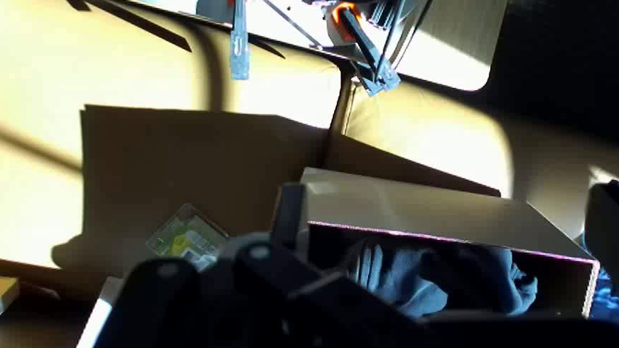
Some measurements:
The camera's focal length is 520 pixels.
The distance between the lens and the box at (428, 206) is 73.7 centimetres.
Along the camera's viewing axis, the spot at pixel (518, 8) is 127.7 centimetres out.
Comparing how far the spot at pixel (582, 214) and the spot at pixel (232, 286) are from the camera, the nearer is the spot at pixel (232, 286).
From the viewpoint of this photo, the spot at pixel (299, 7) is 57.1 centimetres away.
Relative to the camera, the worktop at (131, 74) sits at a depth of 83.1 centimetres.
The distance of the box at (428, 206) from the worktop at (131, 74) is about 49.9 centimetres.
